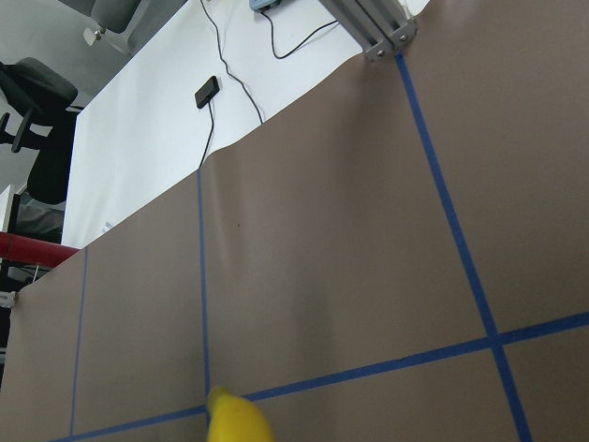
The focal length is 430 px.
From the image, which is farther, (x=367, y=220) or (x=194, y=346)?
(x=194, y=346)

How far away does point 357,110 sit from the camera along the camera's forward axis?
573 millimetres

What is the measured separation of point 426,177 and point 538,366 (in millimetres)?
216

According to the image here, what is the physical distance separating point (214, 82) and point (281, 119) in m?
0.414

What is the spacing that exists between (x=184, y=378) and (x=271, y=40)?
68.9 centimetres

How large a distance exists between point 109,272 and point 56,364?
9.86 inches

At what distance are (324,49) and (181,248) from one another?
45.0 centimetres

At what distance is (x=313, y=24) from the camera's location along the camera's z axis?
84.6 cm

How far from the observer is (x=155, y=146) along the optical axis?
1126 millimetres

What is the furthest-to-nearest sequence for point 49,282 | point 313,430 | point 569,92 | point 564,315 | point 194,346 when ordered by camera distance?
point 49,282
point 194,346
point 313,430
point 569,92
point 564,315

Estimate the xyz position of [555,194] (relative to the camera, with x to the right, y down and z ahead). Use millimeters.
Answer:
(239, -24, 394)

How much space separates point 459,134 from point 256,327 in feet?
1.162

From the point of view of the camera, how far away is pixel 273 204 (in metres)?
0.630

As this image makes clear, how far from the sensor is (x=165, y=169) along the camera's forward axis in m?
1.068

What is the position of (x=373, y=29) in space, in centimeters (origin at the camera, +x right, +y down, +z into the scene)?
(9.5, -23.2, 52.3)

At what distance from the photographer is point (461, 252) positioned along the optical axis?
1.432ft

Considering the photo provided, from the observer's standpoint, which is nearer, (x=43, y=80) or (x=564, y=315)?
(x=564, y=315)

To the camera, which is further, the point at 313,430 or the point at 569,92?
the point at 313,430

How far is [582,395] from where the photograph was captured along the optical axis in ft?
1.128

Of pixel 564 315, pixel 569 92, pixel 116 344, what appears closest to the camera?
pixel 564 315

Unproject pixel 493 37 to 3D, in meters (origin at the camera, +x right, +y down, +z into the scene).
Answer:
(0.218, -0.202, 0.474)

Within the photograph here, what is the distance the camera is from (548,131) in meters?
0.412

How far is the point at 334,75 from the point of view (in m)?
0.617
